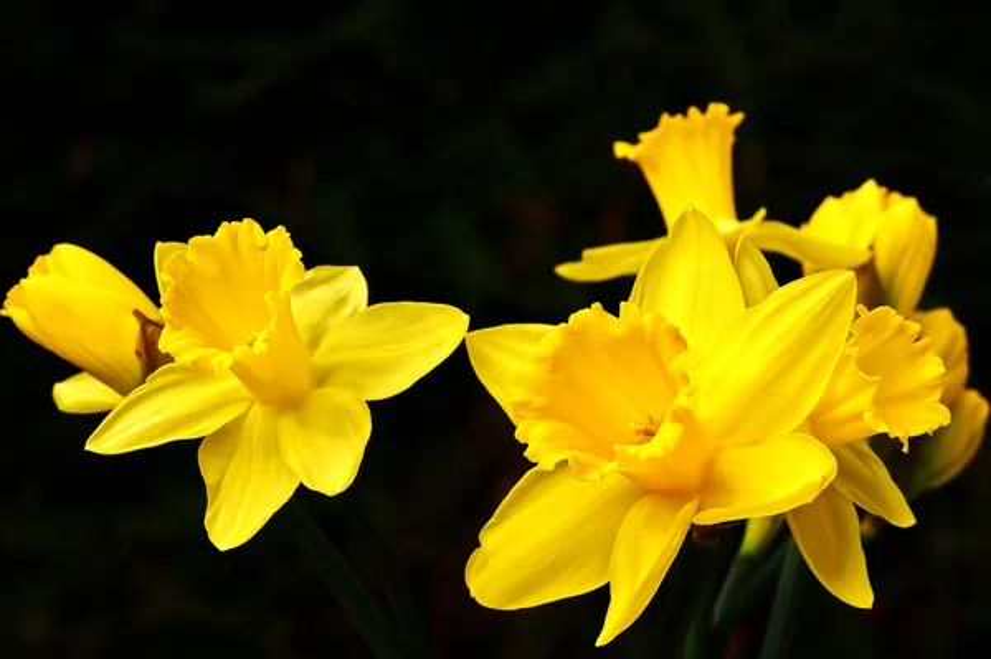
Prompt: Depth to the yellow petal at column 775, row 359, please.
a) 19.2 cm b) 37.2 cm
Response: b) 37.2 cm

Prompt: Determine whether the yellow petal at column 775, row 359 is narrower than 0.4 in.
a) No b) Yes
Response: a) No

